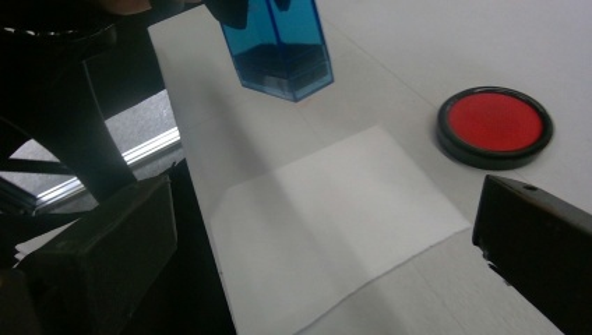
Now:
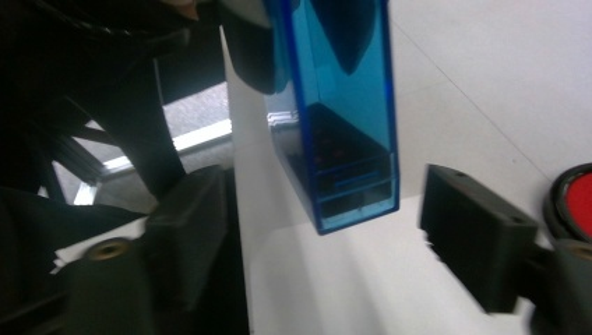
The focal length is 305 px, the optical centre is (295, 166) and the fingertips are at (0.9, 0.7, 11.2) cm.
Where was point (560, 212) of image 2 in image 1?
[445, 128]
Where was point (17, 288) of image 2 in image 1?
out of view
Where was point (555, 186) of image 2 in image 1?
[440, 111]
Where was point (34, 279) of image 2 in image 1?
out of view
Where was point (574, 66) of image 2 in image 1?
[450, 26]
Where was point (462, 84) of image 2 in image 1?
[369, 49]
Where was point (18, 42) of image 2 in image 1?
out of view
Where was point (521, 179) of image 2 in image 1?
[419, 113]
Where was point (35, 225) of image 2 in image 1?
out of view
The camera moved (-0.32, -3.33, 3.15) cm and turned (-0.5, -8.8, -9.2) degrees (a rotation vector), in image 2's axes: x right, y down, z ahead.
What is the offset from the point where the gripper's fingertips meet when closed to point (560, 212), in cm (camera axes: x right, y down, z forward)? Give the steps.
Same point in image 1: (445, 128)
Lens distortion: small
With the camera's turn undone = (445, 128) rotated by (0.5, 8.8, 9.2) degrees = (513, 152)
Shift in y = 152 - 212 = -60 px
Pixels from centre = 152 - 166 = -14 px
Depth = (focal length * move down - pixels from centre * move ahead) / shift = (305 * (-3.33) - (-14) * 3.15) / (-60) = (-1015.65 - (-44.1)) / (-60) = -971.55 / (-60) = 16.2 cm
Right of the camera ≈ 14.3 cm
Down from the camera ≈ 2.5 cm
Offset = (right, down, depth) - fingertips = (14.3, 2.5, 16.2) - (0.9, 0.7, 11.2) = (13.4, 1.8, 5.0) cm
Would closing now pinch that exact spot? no
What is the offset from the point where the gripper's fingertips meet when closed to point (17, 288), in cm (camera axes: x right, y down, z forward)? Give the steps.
Same point in image 1: out of view, so can't triangulate
Depth by eye ≈ 18.3 cm
Right of the camera = (x - centre x) * depth / focal length = (17 - 295) * 18.3 / 305 = -16.7 cm
Down from the camera = (y - centre y) * depth / focal length = (288 - 166) * 18.3 / 305 = 7.3 cm
Offset = (right, down, depth) - fingertips = (-16.7, 7.3, 18.3) - (0.9, 0.7, 11.2) = (-17.6, 6.6, 7.1) cm
Would closing now pinch that exact spot? no
